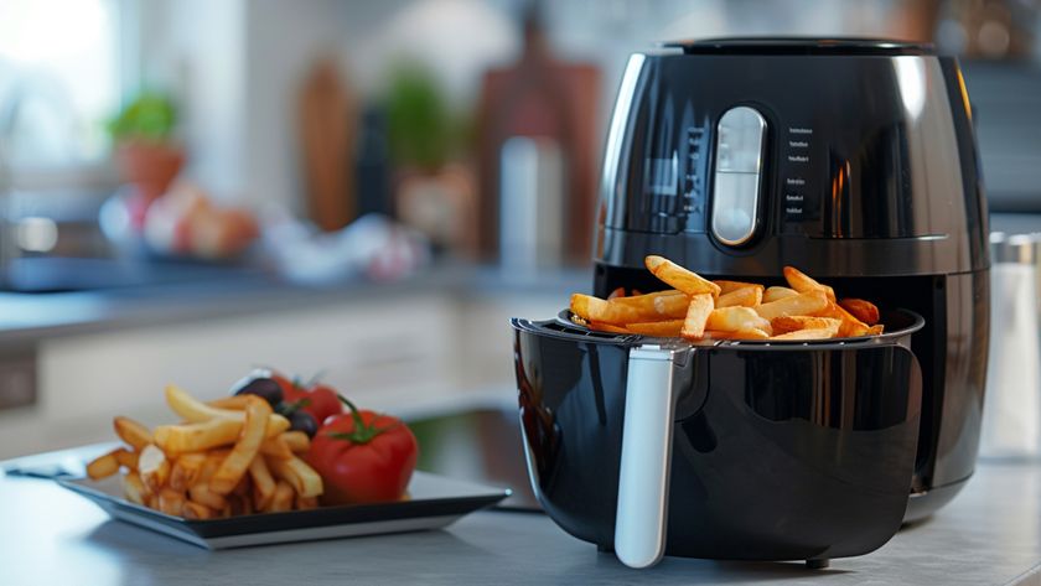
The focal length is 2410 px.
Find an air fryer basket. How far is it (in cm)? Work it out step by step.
Location: (731, 440)
Opposite edges: (523, 421), (913, 451)
Size in the image = √((913 - 523)² + (451 - 421)²) = 391 px
True size ≈ 22.8 cm
Distance from the camera = focal length × true size / size in the image = 2410 × 22.8 / 391 = 140.5 cm
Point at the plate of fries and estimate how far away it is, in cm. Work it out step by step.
Location: (247, 482)
Opposite edges: (61, 482), (503, 497)
Size in the image = √((503 - 61)² + (497 - 482)²) = 442 px
True size ≈ 27.8 cm
Distance from the camera = focal length × true size / size in the image = 2410 × 27.8 / 442 = 151.6 cm
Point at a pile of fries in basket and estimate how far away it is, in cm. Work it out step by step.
Location: (728, 310)
Opposite edges: (571, 305), (876, 312)
Size in the image = √((876 - 571)² + (312 - 305)²) = 305 px
True size ≈ 18.2 cm
Distance from the camera = focal length × true size / size in the image = 2410 × 18.2 / 305 = 143.8 cm
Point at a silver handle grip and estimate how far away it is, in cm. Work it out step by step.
Location: (645, 457)
Opposite edges: (637, 566), (652, 346)
Size in the image = √((652 - 637)² + (566 - 346)²) = 221 px
True size ≈ 12.1 cm
Distance from the camera = focal length × true size / size in the image = 2410 × 12.1 / 221 = 132.0 cm
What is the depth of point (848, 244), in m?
1.517
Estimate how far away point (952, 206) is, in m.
1.555
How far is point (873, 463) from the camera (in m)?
1.411
